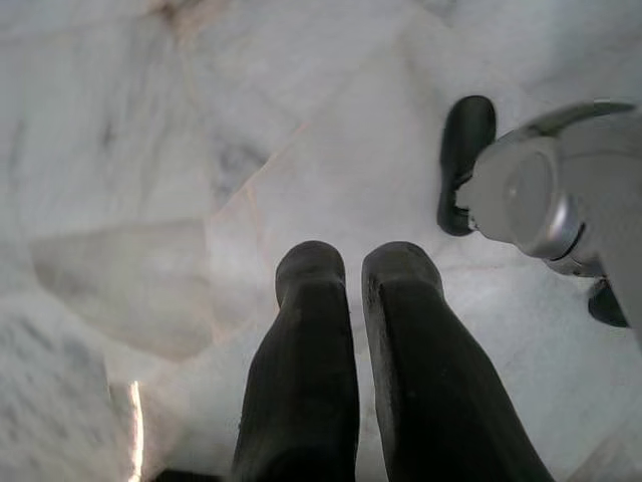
What distance is there between the spot at pixel <162, 401> and the spot at pixel <460, 329>? (Unit: meters)
0.728
depth from camera for the spot at pixel <284, 83>
(Unit: meters)
0.581
Which would the camera see as farther away: the spot at pixel <460, 329> or the spot at pixel <148, 303>?
spot at pixel <148, 303>
How far back from the lens is the spot at pixel <162, 401>? (Unit: meters)
0.684
Is it the case that the spot at pixel <369, 235> is closer to the camera than the spot at pixel <92, 436>?
yes
Depth reading at the spot at pixel <443, 16>? (Unit: meters)
0.536
How far is the spot at pixel <369, 235> from the spot at pixel <284, 83>? (Unit: meters)
0.253
